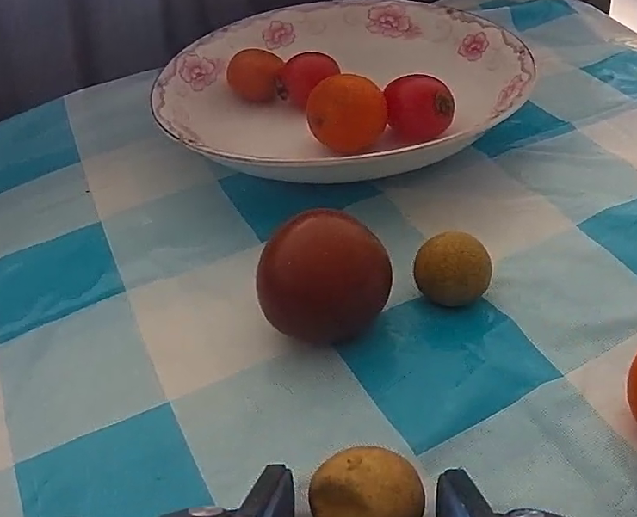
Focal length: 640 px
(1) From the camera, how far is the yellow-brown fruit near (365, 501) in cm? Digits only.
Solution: 13.8
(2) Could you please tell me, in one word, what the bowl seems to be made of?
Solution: Ceramic
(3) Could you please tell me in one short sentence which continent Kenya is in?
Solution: Kenya is in Africa.
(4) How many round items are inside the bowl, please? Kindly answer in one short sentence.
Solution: There are four round items in the bowl.
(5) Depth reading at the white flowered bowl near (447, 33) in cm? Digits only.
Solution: 33.9
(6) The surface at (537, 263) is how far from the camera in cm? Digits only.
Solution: 22.7
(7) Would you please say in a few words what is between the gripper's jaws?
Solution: A yellow-brown round object
